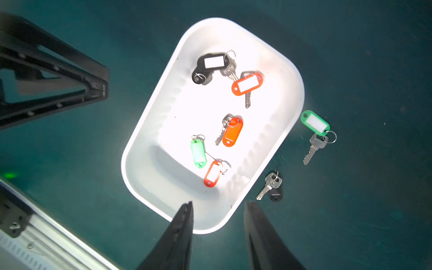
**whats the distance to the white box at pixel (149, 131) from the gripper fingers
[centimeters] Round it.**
17 cm

